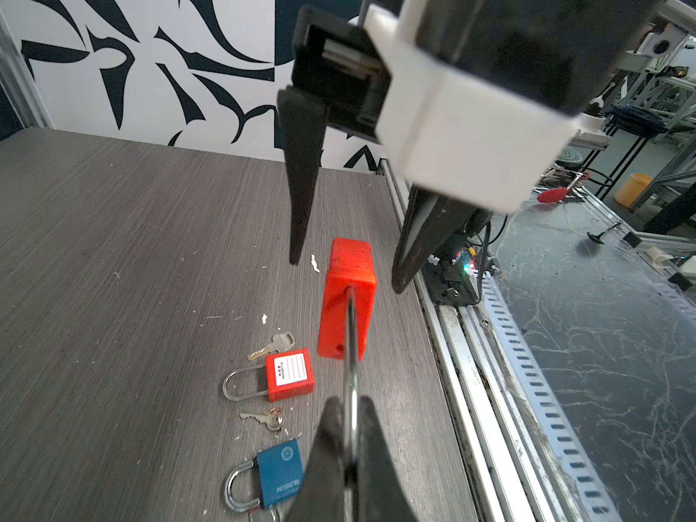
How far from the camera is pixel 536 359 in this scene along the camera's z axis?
15.13 inches

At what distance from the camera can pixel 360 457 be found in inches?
2.75

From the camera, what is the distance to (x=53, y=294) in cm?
33.0

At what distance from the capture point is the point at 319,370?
326 mm

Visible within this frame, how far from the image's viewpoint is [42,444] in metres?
0.243

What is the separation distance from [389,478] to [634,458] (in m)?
0.416

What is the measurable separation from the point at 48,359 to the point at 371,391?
321 millimetres

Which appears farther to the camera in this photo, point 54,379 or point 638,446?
point 638,446

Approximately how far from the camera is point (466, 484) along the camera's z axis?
0.916 feet

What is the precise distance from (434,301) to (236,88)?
55.0 centimetres

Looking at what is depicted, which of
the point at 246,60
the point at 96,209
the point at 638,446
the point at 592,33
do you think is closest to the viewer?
the point at 592,33

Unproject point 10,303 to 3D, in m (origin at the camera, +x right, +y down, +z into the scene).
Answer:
(-0.364, 0.043, 0.315)

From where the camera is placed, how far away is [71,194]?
0.446 metres

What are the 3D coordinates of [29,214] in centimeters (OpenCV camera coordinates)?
(-44.7, -6.2, 40.4)

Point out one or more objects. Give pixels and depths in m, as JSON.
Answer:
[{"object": "aluminium rail", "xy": [483, 361], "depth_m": 0.370}, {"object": "red padlock", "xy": [348, 298], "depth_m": 0.110}]

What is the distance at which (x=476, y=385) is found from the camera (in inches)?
13.67

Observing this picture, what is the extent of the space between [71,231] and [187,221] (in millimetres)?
142

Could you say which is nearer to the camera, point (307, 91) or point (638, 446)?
point (307, 91)
